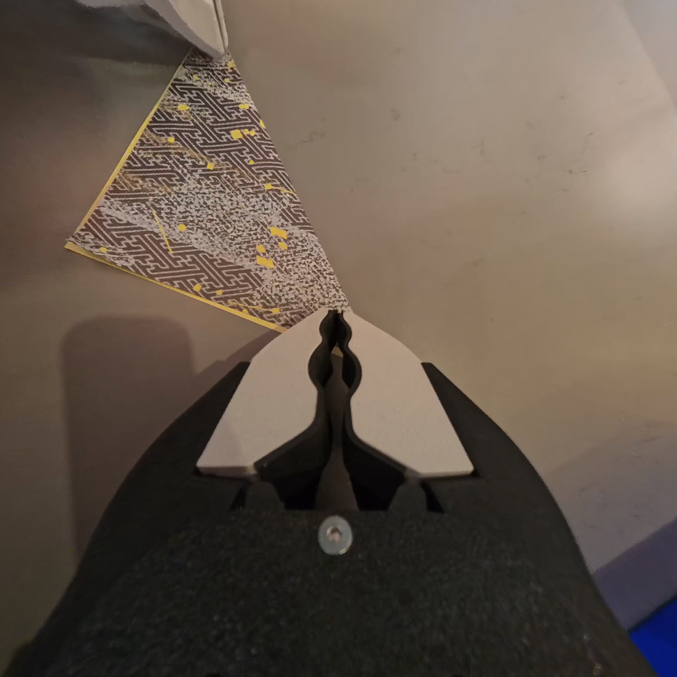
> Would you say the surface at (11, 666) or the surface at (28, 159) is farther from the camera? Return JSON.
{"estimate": "surface at (28, 159)"}
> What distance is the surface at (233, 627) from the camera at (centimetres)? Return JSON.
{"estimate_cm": 4.0}
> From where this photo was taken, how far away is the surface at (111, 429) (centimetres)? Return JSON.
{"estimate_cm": 12.2}
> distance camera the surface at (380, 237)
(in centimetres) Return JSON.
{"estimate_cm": 15.7}
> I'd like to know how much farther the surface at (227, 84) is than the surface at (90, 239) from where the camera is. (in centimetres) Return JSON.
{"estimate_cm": 2.3}
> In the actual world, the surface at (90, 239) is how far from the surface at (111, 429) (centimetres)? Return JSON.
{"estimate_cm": 8.8}
